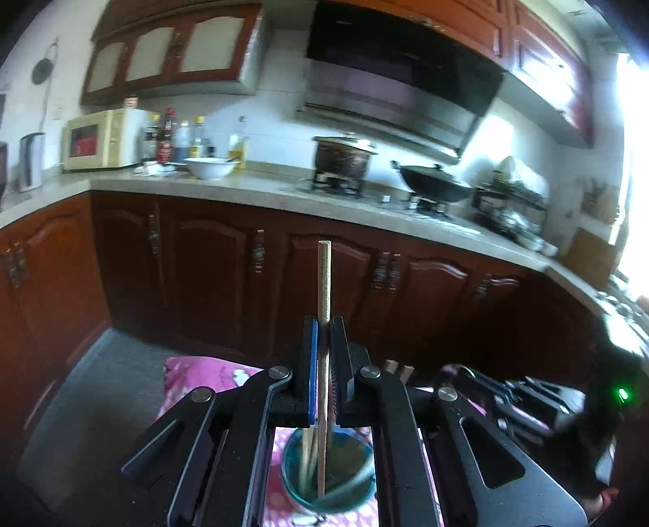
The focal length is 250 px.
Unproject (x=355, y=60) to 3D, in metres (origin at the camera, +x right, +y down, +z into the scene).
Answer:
(0.146, -0.866, 0.786)

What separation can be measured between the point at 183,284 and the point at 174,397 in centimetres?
57.0

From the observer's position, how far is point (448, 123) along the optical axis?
982mm

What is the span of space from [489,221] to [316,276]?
1061 mm

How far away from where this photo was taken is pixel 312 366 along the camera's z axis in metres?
0.081

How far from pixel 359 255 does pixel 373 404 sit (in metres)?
0.725

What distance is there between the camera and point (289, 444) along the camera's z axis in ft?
0.732

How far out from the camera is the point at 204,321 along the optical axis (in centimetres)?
89.2

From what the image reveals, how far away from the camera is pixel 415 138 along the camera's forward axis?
1.074m

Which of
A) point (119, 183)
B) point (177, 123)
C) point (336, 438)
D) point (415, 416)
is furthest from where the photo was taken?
point (177, 123)

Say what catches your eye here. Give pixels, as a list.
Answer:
- teal glass cup (357, 493)
- pale wooden chopstick (324, 284)

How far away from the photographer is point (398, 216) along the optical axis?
71.9 cm

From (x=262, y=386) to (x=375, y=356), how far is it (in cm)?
98.7

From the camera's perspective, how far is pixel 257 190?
0.676 metres

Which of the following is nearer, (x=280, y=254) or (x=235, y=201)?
(x=235, y=201)

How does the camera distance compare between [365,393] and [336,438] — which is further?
[336,438]

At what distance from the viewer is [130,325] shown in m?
0.918

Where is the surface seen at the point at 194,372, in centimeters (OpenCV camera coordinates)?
(-22.3, 19.0, 37.3)
